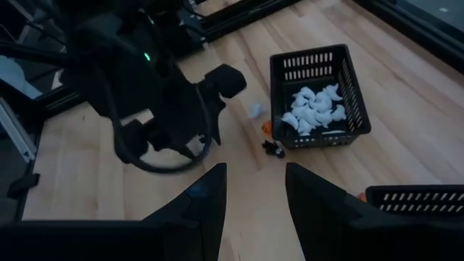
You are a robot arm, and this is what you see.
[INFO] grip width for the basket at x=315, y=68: 111 mm
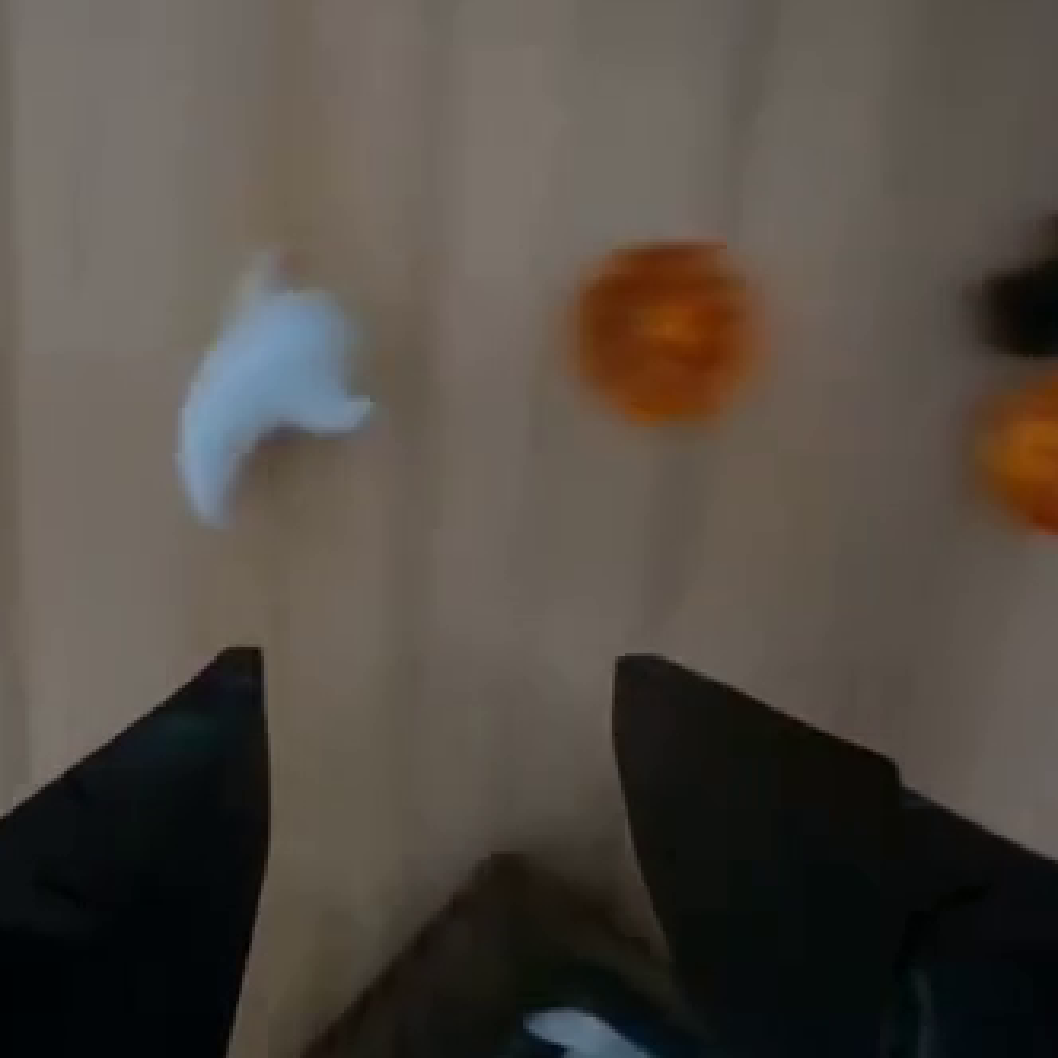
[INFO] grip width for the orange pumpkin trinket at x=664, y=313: 23 mm
